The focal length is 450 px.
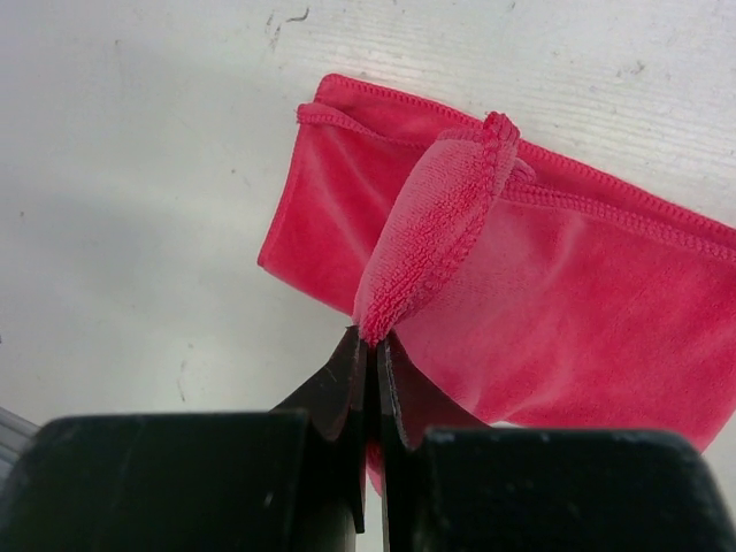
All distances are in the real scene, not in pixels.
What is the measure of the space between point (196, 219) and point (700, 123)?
0.326 meters

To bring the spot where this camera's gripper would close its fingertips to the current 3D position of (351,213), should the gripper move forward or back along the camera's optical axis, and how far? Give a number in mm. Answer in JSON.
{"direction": "forward", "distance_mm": 141}

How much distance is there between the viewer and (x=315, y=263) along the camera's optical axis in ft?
1.008

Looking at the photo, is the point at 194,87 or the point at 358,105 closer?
the point at 358,105

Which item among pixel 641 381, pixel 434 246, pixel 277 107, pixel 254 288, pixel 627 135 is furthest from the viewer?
pixel 254 288

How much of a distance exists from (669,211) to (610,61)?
0.087 meters

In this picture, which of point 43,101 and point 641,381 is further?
point 43,101

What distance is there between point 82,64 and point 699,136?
40.9 cm

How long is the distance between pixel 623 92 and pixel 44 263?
469 mm

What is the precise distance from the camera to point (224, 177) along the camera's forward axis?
324mm

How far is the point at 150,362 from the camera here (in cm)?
39.8

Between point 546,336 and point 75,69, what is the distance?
15.20 inches

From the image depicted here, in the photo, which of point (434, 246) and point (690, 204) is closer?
point (434, 246)

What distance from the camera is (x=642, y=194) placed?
0.247 meters

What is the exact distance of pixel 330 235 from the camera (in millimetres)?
298

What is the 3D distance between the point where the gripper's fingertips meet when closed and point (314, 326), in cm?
19.3

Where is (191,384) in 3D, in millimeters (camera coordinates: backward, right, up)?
(-391, -162, -88)

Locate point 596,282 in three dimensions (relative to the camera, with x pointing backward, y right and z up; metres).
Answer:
(-0.262, 0.128, 0.001)

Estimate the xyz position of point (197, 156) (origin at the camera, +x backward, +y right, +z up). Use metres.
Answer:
(-0.325, -0.130, 0.091)

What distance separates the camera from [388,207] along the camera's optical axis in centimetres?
28.2

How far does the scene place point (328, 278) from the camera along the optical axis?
12.16 inches

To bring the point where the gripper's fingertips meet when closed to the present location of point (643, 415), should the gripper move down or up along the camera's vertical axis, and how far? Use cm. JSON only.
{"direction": "down", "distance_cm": 6.2}

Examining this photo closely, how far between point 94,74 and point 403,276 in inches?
13.03

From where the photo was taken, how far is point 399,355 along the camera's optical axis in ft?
0.386

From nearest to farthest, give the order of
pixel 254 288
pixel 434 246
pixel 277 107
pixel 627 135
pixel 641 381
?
pixel 434 246, pixel 627 135, pixel 641 381, pixel 277 107, pixel 254 288

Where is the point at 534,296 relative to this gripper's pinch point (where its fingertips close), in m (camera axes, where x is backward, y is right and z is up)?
(-0.120, 0.095, 0.010)

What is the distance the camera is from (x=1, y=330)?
17.62 inches
